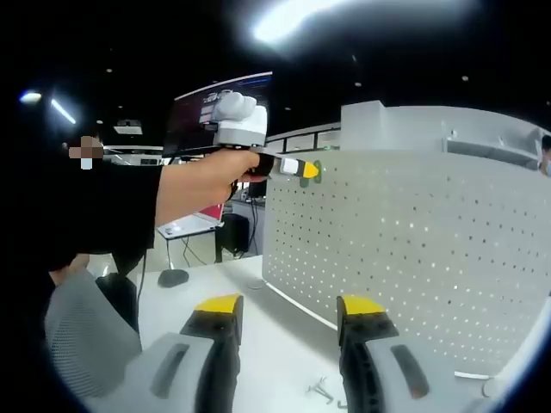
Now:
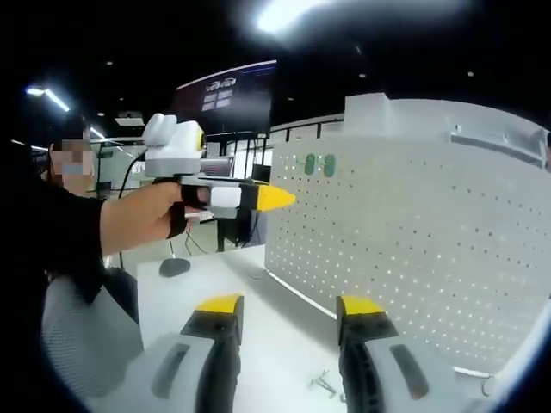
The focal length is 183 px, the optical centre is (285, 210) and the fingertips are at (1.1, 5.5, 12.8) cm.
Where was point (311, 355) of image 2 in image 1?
[308, 363]
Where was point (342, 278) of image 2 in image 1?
[338, 288]
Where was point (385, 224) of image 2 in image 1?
[379, 234]
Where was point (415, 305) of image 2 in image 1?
[410, 313]
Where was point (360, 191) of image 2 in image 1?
[355, 202]
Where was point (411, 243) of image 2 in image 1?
[404, 252]
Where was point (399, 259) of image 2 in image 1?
[393, 269]
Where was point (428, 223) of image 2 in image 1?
[422, 232]
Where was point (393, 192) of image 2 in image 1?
[386, 203]
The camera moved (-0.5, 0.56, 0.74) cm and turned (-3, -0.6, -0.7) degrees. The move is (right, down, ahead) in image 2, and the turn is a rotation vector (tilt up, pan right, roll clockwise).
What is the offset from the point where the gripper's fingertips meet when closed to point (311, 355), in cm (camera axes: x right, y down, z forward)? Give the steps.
Same point in image 1: (308, 363)
Lens distortion: too large to triangulate
Depth: about 24.1 cm
Right of the camera: about 4.4 cm
Down from the camera: about 25.1 cm
From the fingertips = (right, down, depth) - fingertips = (4.4, 25.1, 24.1) - (1.1, 5.5, 12.8) = (3.3, 19.6, 11.3) cm
Is that point where the fingertips would close? no
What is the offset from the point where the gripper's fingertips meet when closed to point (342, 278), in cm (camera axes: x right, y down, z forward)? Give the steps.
Same point in image 1: (338, 288)
Lens distortion: small
Corrected for the turn = (338, 288) rotated by (3, 0.6, 0.7) degrees = (338, 278)
Disparity in x = 338 - 342 = -4 px, too small to triangulate
Depth: about 32.8 cm
Right of the camera: about 11.0 cm
Down from the camera: about 13.2 cm
From the fingertips = (right, down, depth) - fingertips = (11.0, 13.2, 32.8) - (1.1, 5.5, 12.8) = (9.9, 7.7, 20.0) cm
Is that point where the fingertips would close? no
